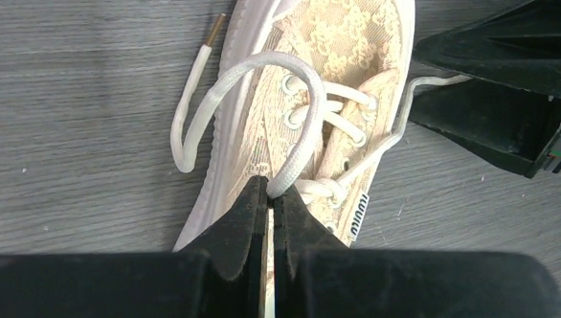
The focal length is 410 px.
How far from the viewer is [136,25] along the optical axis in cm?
19.9

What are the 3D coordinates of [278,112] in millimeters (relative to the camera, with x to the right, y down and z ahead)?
(-1, -21, 184)

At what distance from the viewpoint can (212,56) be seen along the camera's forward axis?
0.217 meters

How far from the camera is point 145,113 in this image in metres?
0.209

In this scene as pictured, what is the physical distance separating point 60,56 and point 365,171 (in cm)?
15.7

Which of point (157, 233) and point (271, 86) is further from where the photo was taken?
point (157, 233)

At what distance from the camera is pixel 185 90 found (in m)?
0.213

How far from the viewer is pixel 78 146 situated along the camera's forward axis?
0.654 feet

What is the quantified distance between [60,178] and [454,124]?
0.734 feet

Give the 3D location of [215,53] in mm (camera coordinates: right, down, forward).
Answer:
(-34, -56, 217)

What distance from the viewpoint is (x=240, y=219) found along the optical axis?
0.103m

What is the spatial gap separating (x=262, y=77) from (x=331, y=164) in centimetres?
5.2

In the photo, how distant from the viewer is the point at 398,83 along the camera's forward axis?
211 mm

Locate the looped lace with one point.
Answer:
(315, 102)

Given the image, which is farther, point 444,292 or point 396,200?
point 396,200

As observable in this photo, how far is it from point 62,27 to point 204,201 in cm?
10.7

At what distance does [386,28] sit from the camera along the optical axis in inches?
7.91

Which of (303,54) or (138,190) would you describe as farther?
(138,190)
